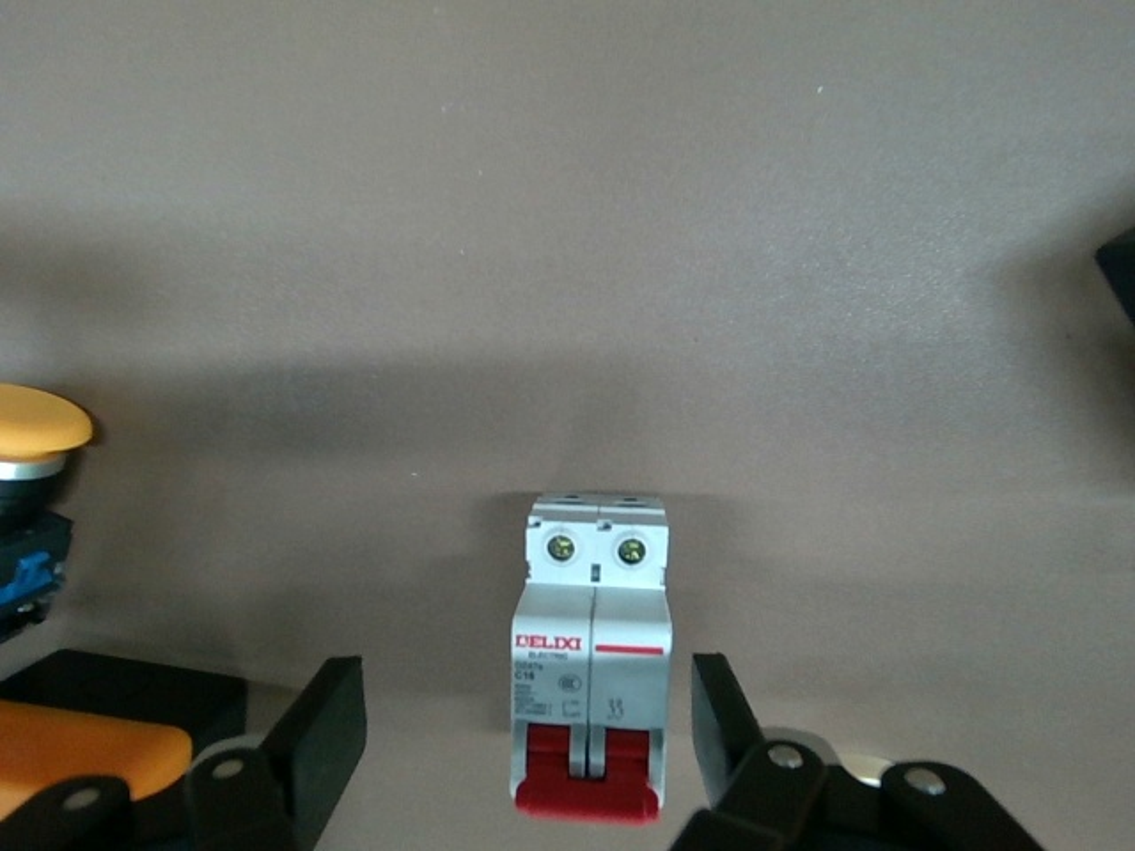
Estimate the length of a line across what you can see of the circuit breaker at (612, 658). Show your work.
True size ≈ 3.6 cm
Opposite edges: (512, 654), (670, 661)
Size in the image = √((670 - 512)² + (661 - 654)²) = 158 px
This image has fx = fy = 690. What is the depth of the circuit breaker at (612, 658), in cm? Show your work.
Distance = focal length · true size / size in the image = 690 · 3.6 / 158 = 15.7 cm
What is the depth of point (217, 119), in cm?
20.2
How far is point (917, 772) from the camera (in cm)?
10.2
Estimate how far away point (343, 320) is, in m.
0.21
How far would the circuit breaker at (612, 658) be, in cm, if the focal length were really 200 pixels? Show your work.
Distance = focal length · true size / size in the image = 200 · 3.6 / 158 = 4.6 cm
